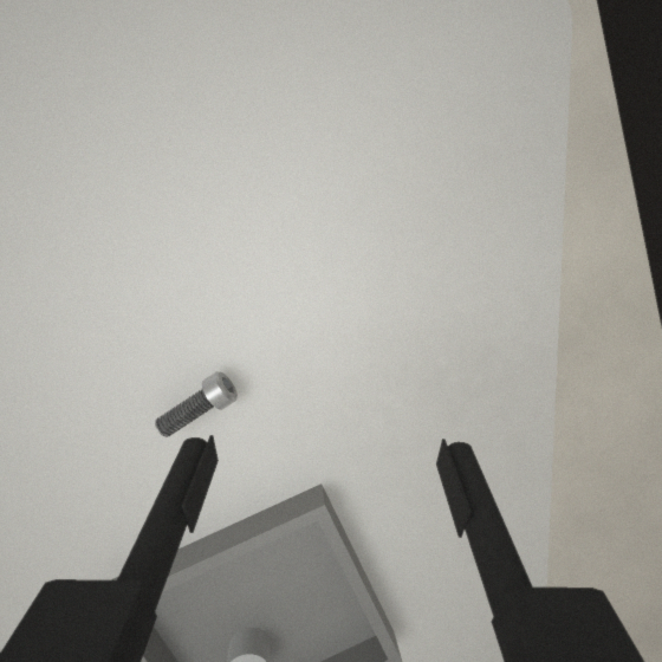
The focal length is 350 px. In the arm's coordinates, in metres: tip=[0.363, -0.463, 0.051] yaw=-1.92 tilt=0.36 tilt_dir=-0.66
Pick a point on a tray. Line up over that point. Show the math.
Tray: pixel (273, 591)
Going straight down, the gripper lands at: (310, 364)
Offset right in the picture ≈ -0.021 m
Offset up in the picture ≈ -0.144 m
Picture right, in the arm's axes = (cos(yaw), sin(yaw)) = (cos(-1.92), sin(-1.92)) = (-0.342, -0.940)
Picture up, in the arm's axes = (-sin(yaw), cos(yaw)) = (0.940, -0.342)
Move = offset right · picture right + offset up · picture up = -0.021 · (-0.342, -0.940) + (-0.144) · (0.940, -0.342) = (-0.128, 0.069) m
Target = tip + move = (0.363, -0.463) + (-0.128, 0.069) = (0.235, -0.394) m
Length of the move = √((-0.128)² + 0.069²) = 0.145 m
Lined up before moving (within 0.02 m)? 0.145 ≥ 0.02, so no
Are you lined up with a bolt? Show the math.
Bolt: pixel (198, 403)
Going straight down, the gripper lands at: (310, 364)
Offset right in the picture ≈ -0.057 m
Offset up in the picture ≈ -0.016 m
Picture right, in the arm's axes = (cos(yaw), sin(yaw)) = (cos(-1.92), sin(-1.92)) = (-0.342, -0.940)
Picture up, in the arm's axes = (-sin(yaw), cos(yaw)) = (0.940, -0.342)
Move = offset right · picture right + offset up · picture up = -0.057 · (-0.342, -0.940) + (-0.016) · (0.940, -0.342) = (0.004, 0.059) m
Target = tip + move = (0.363, -0.463) + (0.004, 0.059) = (0.367, -0.404) m
Length of the move = √(0.004² + 0.059²) = 0.059 m
Lined up (within 0.02 m)? 0.059 ≥ 0.02, so no
